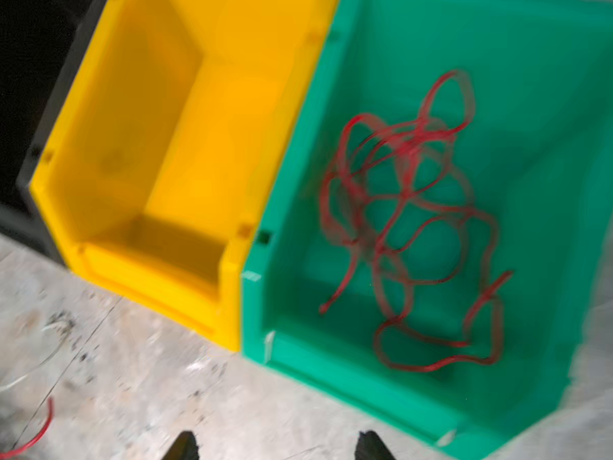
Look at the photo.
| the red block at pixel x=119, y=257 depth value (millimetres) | No red block visible. |
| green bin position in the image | x=594, y=163 |
